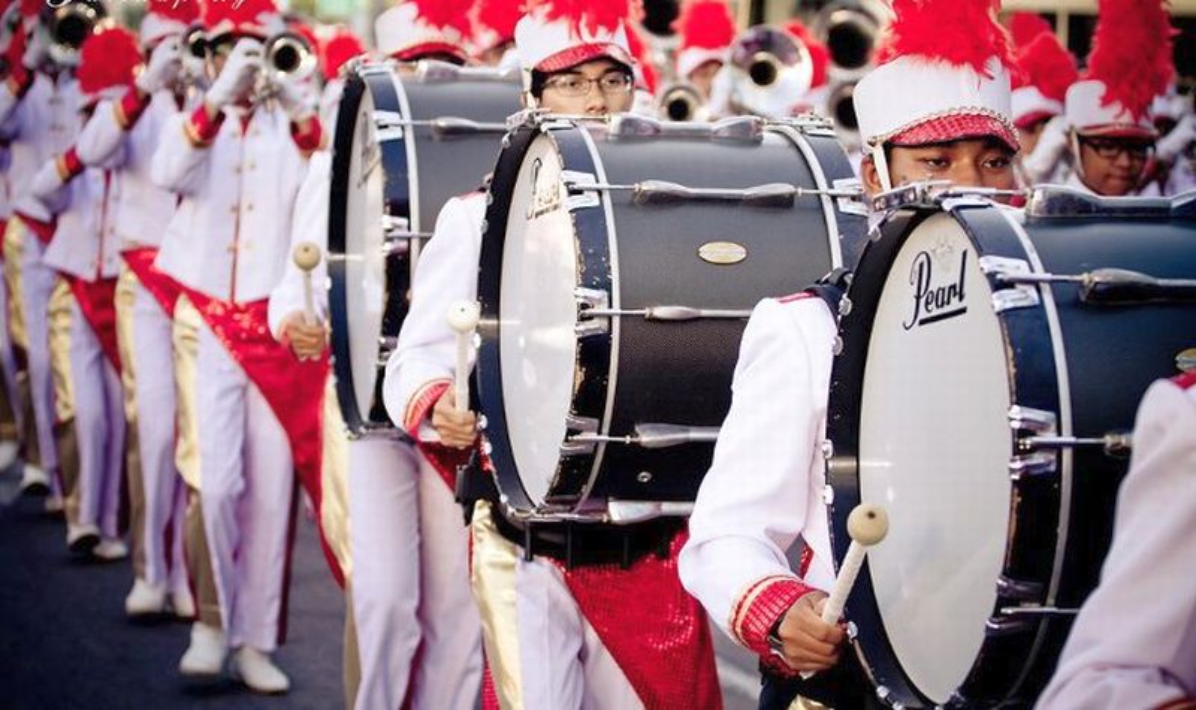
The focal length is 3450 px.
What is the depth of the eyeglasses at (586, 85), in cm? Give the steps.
Edges: (542, 86), (633, 82)
Physical size: about 21.5 cm
Size in the image = sqrt((633 - 542)^2 + (86 - 82)^2) = 91 px
Depth = focal length * physical size / size in the image = 3450 * 21.5 / 91 = 815.1 cm
